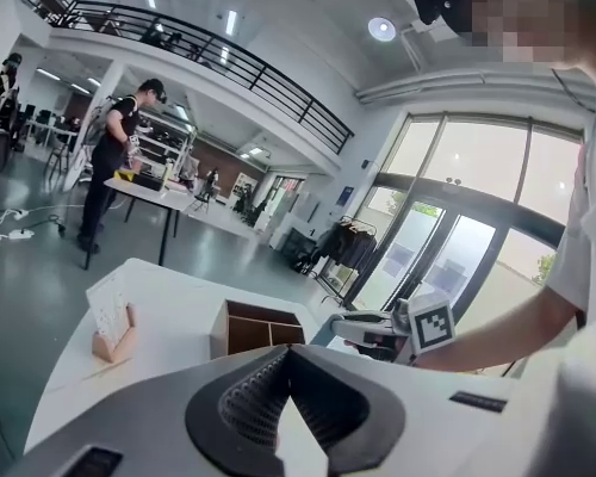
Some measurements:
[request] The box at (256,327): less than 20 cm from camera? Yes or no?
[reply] no
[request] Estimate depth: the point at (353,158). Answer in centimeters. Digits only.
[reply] 406
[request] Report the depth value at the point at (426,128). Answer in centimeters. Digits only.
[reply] 312
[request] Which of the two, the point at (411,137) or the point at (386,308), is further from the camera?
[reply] point at (411,137)
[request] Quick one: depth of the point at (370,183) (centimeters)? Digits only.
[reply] 366
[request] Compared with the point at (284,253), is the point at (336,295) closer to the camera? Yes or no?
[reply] yes
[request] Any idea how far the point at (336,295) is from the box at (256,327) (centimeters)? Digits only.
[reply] 331
